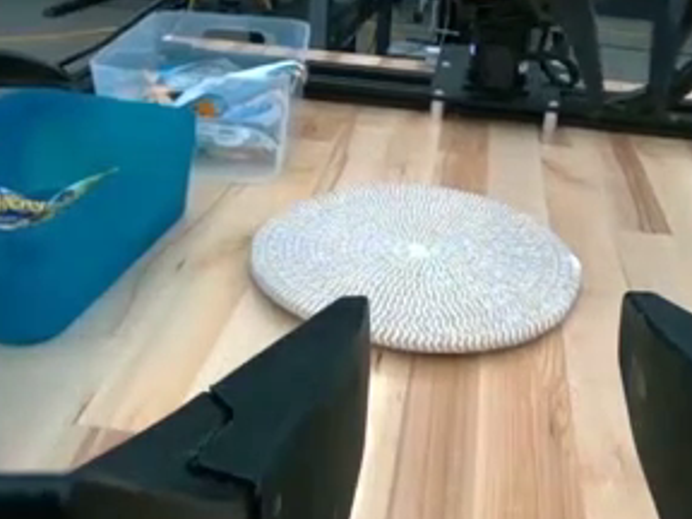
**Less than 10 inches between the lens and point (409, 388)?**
No.

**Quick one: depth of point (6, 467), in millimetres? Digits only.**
328

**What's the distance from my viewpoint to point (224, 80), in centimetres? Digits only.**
64.3

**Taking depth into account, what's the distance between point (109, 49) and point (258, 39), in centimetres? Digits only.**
16.4

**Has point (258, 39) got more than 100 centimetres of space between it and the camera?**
No.

